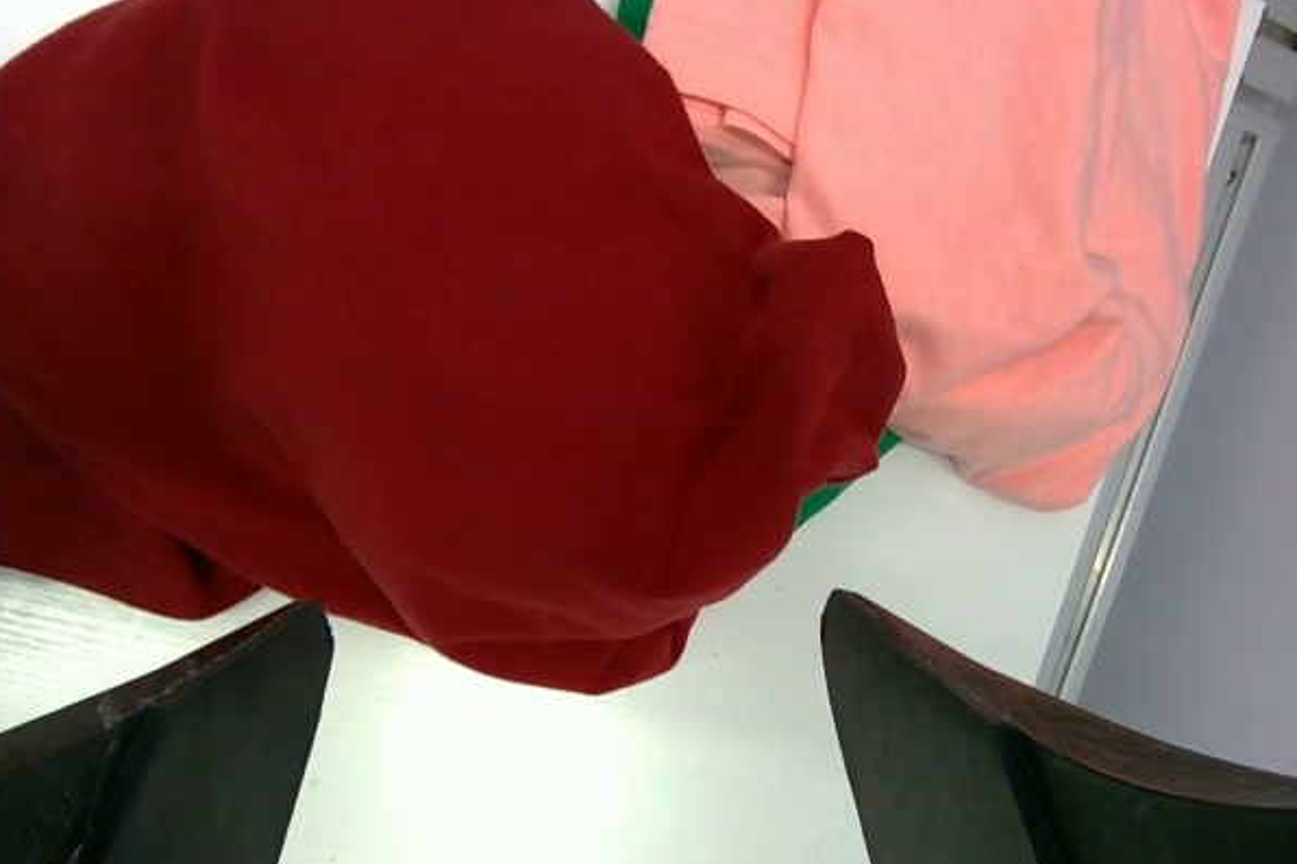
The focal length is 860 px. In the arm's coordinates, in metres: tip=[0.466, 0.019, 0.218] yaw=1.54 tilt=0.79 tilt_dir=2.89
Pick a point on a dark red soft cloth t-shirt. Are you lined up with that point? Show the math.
Dark red soft cloth t-shirt: at (351, 290)
Where the gripper would land, going straight down: (518, 544)
Error right in the picture ≈ -0.042 m
Error up in the picture ≈ 0.069 m
Picture right, in the arm's axes = (cos(yaw), sin(yaw)) = (cos(1.54), sin(1.54)) = (0.031, 1.000)
Picture up, in the arm's axes = (-sin(yaw), cos(yaw)) = (-1.000, 0.031)
Move = error right × picture right + error up × picture up = -0.042 × (0.031, 1.000) + 0.069 × (-1.000, 0.031) = (-0.070, -0.040) m
Goal = tip + move = (0.466, 0.019) + (-0.070, -0.040) = (0.396, -0.021) m
Distance to move = √((-0.070)² + (-0.040)²) = 0.081 m
Lined up (within 0.02 m)? 0.081 ≥ 0.02, so no
